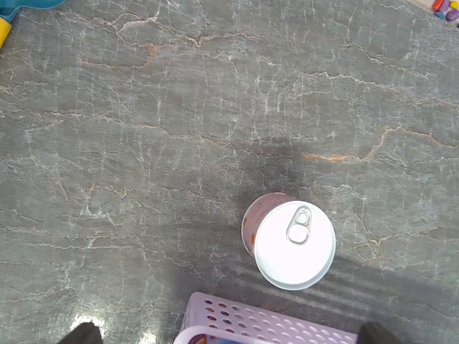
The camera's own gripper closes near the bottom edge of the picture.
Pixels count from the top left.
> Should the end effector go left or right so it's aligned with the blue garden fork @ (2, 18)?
left
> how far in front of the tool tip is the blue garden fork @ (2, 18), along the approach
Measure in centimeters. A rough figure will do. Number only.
22
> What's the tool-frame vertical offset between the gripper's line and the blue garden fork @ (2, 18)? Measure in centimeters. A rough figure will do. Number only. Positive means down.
-9
